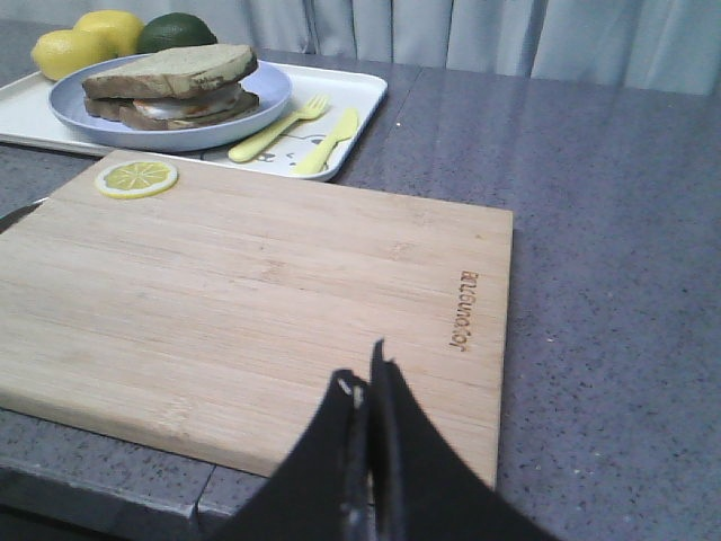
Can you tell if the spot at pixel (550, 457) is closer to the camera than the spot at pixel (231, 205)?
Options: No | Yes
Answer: Yes
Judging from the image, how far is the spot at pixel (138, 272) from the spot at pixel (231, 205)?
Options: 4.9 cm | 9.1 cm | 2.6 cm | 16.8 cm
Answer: 9.1 cm
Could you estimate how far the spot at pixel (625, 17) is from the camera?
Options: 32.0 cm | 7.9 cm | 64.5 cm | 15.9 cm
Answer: 64.5 cm
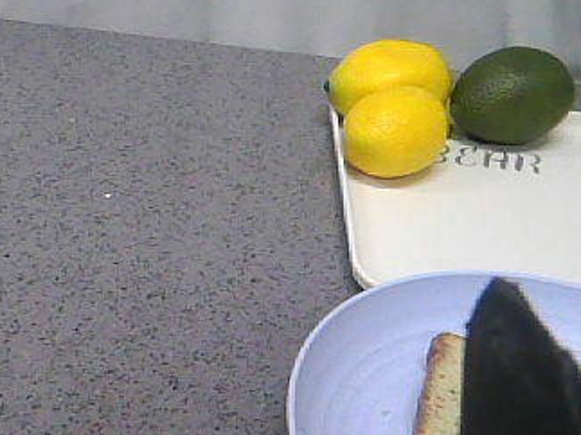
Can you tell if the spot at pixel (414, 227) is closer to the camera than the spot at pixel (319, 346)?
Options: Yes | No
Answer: No
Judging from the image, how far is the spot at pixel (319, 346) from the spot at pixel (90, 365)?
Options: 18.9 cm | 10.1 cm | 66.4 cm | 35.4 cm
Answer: 10.1 cm
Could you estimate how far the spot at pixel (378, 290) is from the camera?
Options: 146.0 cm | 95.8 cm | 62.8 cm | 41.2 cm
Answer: 41.2 cm
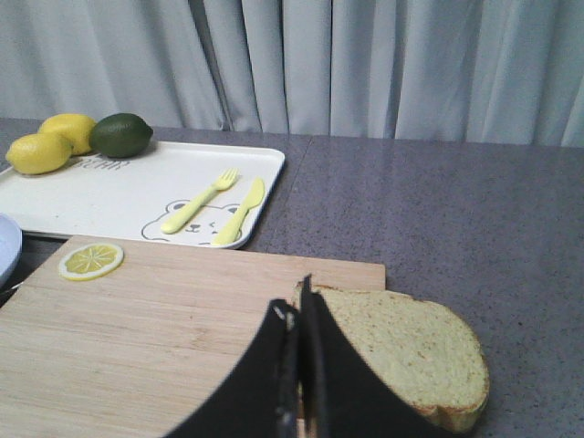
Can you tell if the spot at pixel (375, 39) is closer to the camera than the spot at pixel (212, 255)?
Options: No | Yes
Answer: No
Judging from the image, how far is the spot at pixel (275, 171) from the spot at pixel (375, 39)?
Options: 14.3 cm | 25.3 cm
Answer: 25.3 cm
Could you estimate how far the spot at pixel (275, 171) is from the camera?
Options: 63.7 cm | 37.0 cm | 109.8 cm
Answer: 63.7 cm
